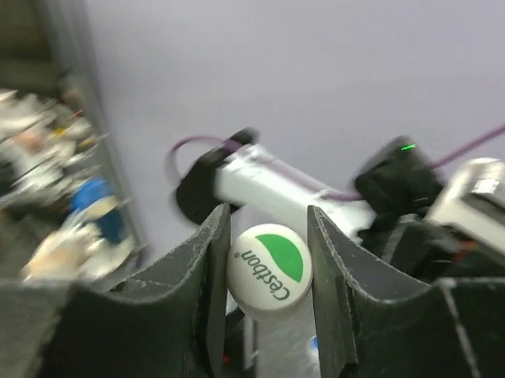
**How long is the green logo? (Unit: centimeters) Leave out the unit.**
1.8

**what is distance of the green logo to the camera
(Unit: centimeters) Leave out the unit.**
12.7

